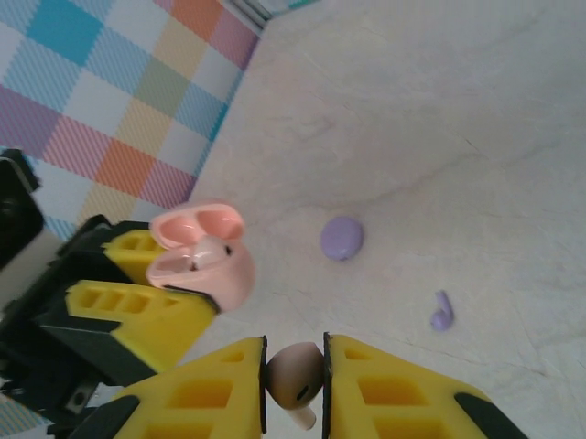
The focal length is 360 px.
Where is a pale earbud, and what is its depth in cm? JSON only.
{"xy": [212, 249], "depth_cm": 14.8}
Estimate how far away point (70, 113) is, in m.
0.619
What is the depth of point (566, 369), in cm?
23.4
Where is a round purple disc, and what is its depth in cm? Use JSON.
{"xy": [342, 233], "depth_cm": 38.2}
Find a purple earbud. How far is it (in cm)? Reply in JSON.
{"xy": [442, 319], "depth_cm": 29.1}
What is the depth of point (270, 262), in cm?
47.8
